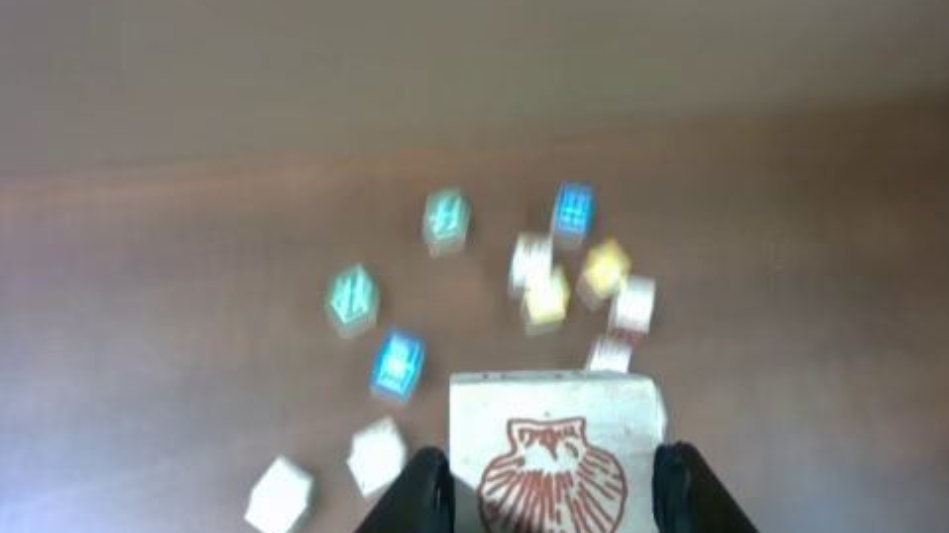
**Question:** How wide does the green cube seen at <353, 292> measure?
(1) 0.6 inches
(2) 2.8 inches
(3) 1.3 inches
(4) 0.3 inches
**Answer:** (3) 1.3 inches

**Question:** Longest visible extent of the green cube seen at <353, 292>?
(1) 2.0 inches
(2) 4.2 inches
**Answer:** (1) 2.0 inches

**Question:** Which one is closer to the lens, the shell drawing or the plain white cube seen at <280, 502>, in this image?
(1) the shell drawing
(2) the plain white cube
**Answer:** (1) the shell drawing

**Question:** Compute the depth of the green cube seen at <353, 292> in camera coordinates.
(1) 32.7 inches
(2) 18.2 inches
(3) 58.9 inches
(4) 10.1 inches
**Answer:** (2) 18.2 inches

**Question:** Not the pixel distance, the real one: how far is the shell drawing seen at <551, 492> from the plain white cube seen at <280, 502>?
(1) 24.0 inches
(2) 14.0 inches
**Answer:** (2) 14.0 inches

